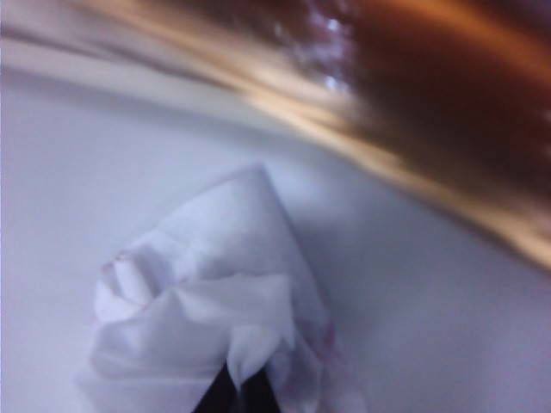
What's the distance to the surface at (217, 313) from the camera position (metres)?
0.104
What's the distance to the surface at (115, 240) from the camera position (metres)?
0.108
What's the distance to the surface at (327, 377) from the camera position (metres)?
0.102
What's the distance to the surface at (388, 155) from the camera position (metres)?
0.094
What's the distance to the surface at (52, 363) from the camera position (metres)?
0.112
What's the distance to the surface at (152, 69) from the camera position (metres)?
0.102
